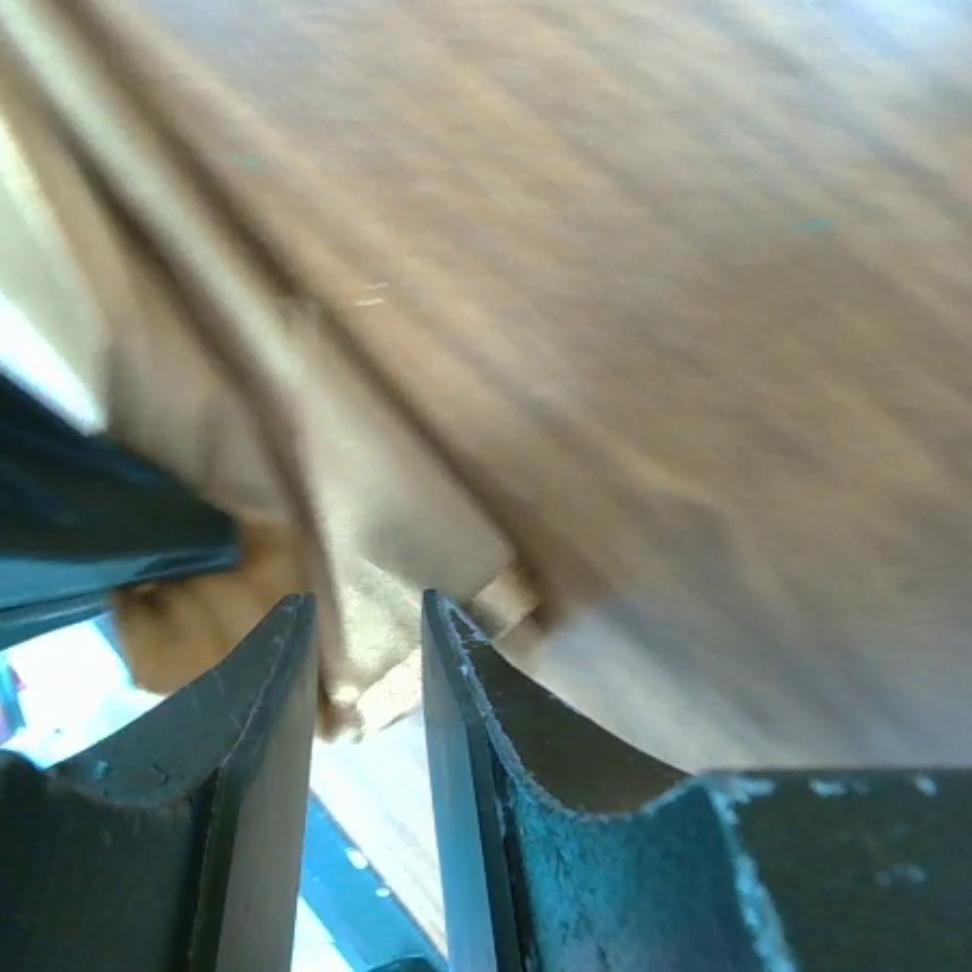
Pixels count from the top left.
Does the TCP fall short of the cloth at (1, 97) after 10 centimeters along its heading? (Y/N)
N

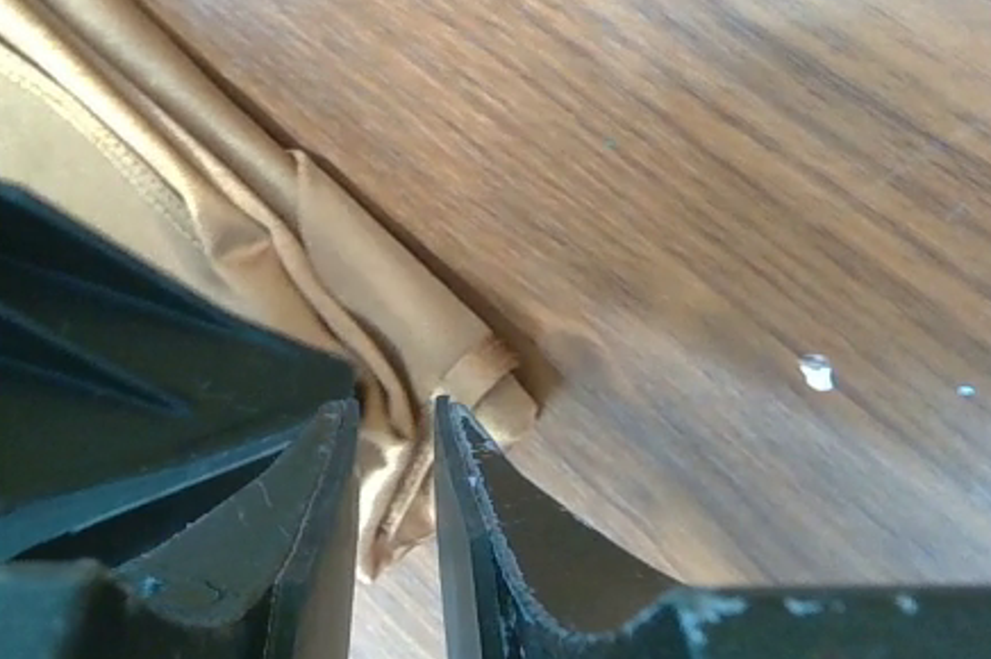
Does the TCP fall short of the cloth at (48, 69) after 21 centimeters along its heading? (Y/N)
N

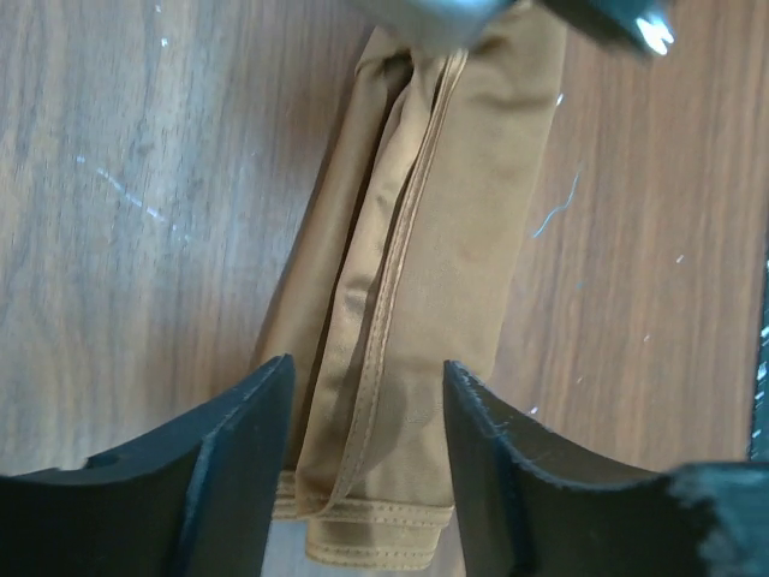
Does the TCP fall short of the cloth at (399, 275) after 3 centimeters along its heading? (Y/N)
Y

